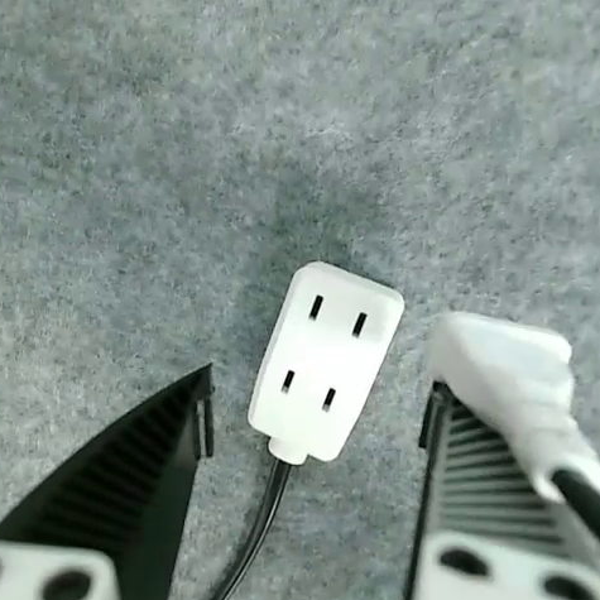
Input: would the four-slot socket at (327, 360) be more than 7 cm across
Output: No
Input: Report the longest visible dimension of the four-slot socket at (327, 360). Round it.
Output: Approximately 6 cm.
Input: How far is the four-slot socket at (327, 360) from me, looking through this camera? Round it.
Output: Looks like 17 cm.
